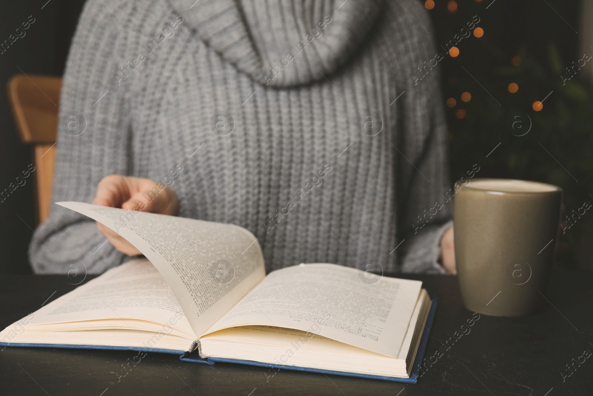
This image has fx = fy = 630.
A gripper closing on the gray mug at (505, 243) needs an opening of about 76 mm.
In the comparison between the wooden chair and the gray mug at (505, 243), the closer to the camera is the gray mug.
